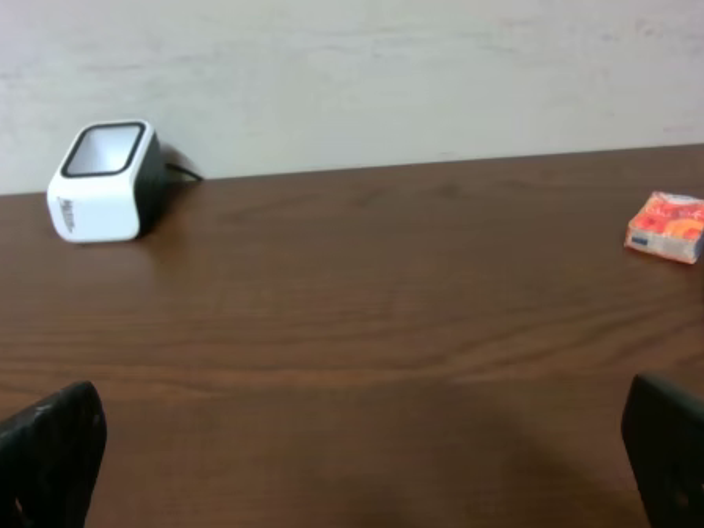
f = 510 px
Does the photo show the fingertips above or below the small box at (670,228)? In the photo, the fingertips are below the small box at (670,228).
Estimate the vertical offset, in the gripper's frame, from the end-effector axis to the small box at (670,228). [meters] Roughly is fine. You'd move 0.09 meters down.
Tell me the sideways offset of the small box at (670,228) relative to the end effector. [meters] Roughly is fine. Close to 0.25 meters to the right.
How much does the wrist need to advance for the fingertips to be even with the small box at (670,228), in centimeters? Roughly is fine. Roughly 31 centimeters.
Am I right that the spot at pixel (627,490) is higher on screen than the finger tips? No.
